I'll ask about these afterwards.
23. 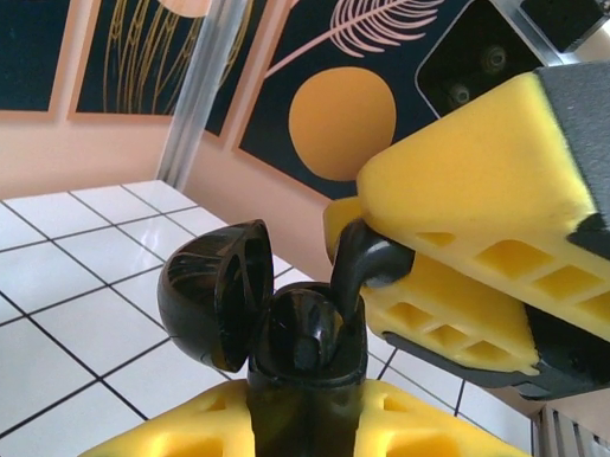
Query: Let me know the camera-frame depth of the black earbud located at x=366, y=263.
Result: Around 9.1 cm
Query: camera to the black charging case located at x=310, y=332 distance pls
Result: Around 7.7 cm
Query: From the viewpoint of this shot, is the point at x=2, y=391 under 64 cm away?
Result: Yes
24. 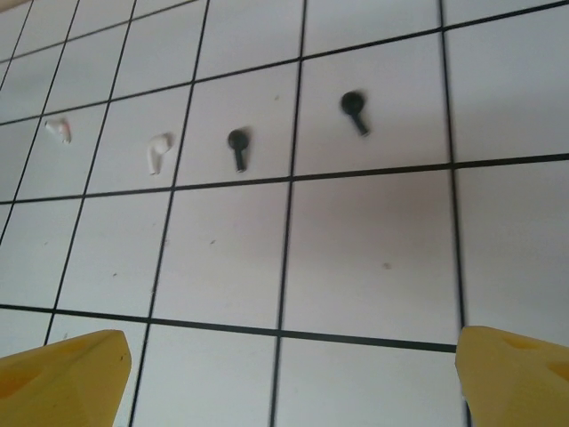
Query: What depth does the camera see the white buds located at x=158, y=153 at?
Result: Around 29.3 cm
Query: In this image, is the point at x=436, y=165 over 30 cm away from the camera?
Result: No
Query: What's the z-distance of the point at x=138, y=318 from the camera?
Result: Around 25.1 cm
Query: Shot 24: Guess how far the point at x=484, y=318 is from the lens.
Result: Around 17.4 cm
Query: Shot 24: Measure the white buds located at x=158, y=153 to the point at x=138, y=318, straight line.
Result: Around 13.3 cm
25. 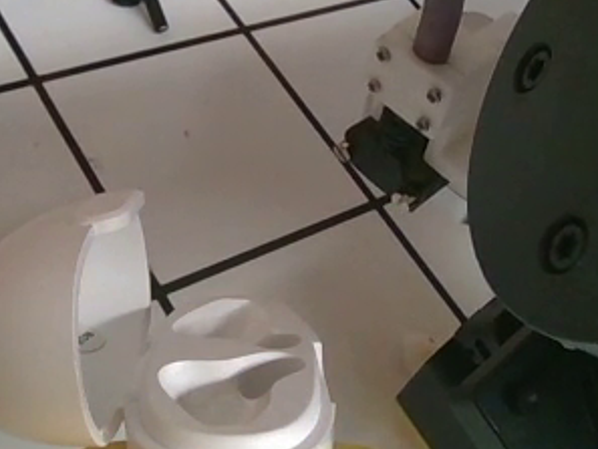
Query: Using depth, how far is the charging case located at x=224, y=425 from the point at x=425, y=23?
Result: Around 10.1 cm
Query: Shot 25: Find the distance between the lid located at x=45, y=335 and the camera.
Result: Around 8.3 cm
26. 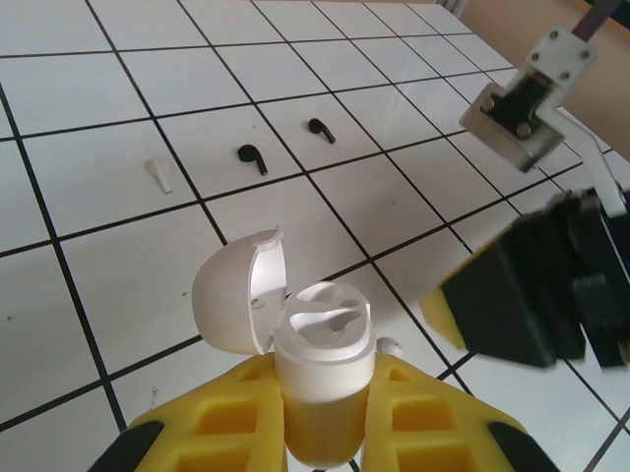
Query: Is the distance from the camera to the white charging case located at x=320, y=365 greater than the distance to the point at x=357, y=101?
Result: No
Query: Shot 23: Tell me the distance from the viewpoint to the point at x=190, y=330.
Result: Around 8.6 cm
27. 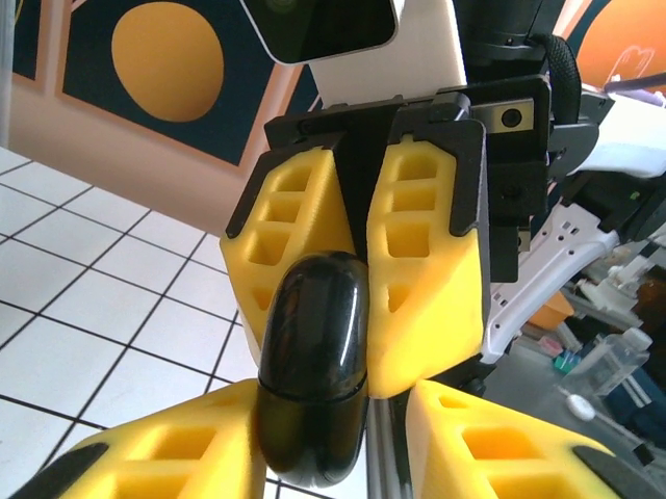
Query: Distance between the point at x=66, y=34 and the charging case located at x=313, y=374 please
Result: Around 78.5 cm
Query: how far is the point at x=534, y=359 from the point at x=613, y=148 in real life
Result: Around 65.1 cm
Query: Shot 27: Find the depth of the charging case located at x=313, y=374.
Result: Around 6.8 cm
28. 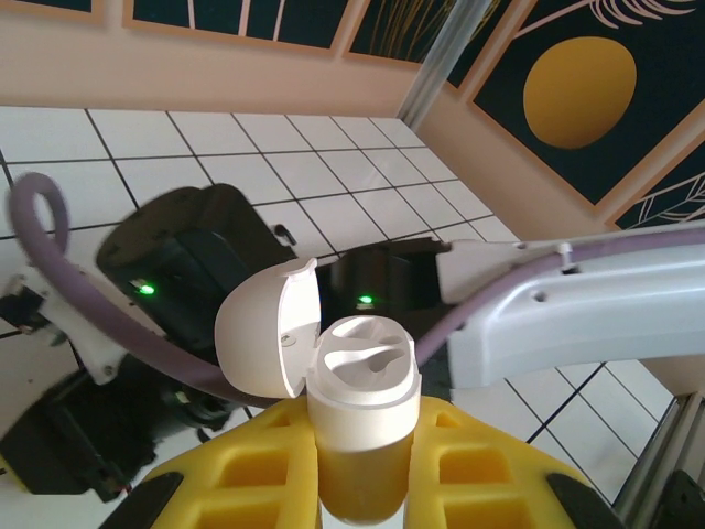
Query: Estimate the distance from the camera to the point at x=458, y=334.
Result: Around 19.3 cm
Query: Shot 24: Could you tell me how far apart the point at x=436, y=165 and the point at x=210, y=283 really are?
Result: Around 16.2 cm
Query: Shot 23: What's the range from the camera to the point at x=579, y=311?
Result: Around 9.5 cm
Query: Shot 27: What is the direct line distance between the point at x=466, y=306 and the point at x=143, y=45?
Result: Around 72.3 cm
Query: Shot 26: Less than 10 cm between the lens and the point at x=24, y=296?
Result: No
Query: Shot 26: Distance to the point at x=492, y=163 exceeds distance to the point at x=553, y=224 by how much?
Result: Around 29.4 cm
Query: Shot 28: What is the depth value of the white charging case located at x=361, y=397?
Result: Around 7.5 cm
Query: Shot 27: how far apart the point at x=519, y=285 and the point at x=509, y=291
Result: Around 1.4 cm
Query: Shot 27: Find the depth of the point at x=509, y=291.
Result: Around 46.2 cm
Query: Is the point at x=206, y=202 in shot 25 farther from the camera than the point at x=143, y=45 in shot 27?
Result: No
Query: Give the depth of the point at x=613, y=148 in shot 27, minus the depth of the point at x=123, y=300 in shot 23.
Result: -19.8 cm
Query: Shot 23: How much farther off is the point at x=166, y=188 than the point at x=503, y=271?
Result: Around 71.8 cm
